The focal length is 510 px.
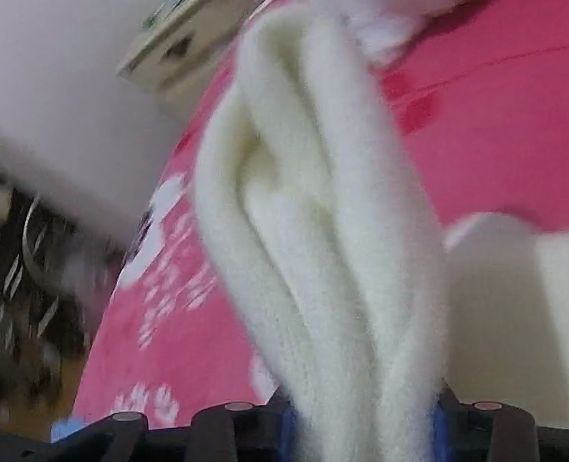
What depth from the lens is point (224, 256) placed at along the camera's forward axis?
0.129 meters

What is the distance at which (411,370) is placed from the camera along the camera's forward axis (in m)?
0.107

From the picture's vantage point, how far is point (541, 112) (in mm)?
276

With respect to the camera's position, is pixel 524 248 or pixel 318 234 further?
pixel 524 248

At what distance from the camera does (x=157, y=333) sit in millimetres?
481

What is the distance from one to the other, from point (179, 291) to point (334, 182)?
392 millimetres

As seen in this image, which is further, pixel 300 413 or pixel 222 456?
pixel 300 413

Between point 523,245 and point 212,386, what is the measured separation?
0.802 ft

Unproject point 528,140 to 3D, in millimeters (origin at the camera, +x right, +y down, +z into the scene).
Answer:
(141, -57, 271)

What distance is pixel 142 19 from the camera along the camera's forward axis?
152.7 centimetres

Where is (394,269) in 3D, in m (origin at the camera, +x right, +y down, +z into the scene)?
(0.025, 0.009, 0.116)

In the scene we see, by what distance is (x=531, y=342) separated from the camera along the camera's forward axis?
0.195 m

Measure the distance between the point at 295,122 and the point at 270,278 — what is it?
4.2 centimetres

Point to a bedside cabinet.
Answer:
[194,27]

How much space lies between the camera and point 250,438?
98 millimetres

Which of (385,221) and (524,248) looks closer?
(385,221)

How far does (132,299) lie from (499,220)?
45.1 cm

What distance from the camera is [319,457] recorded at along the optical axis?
0.337 feet
